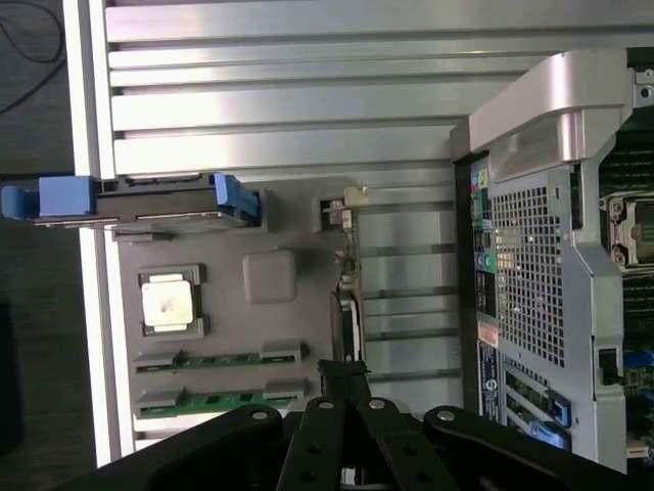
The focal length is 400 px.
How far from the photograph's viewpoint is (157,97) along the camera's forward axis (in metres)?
0.366

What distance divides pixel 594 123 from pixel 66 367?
1.434 metres

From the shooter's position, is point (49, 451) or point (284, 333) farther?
point (49, 451)

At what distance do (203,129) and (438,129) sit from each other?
21.8 cm

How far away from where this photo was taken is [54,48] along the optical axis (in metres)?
1.206

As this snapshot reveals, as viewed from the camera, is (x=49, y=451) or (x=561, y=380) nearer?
(x=561, y=380)

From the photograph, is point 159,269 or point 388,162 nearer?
point 159,269

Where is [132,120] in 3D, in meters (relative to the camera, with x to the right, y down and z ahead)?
(-0.178, -0.119, 0.366)

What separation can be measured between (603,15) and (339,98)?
26.0cm

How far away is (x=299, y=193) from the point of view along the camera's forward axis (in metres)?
0.366

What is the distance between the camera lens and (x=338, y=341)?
0.311 metres

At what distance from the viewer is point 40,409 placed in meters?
1.217

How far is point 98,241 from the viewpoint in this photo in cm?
37.1

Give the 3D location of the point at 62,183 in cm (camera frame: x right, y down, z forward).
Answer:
(-13.8, -3.5, 20.8)

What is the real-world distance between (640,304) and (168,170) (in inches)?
17.78

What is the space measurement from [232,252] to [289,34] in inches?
8.17

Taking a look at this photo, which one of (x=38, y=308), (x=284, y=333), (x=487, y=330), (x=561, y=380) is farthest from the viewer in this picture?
(x=38, y=308)

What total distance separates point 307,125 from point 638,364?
0.378 m

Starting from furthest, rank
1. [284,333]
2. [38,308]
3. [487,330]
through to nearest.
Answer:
[38,308]
[284,333]
[487,330]

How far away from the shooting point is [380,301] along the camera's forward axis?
37.9cm

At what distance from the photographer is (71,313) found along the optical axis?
3.974 feet

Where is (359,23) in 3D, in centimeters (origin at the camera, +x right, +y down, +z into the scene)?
(3.1, -21.1, 37.1)

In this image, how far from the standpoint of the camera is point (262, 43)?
14.52 inches
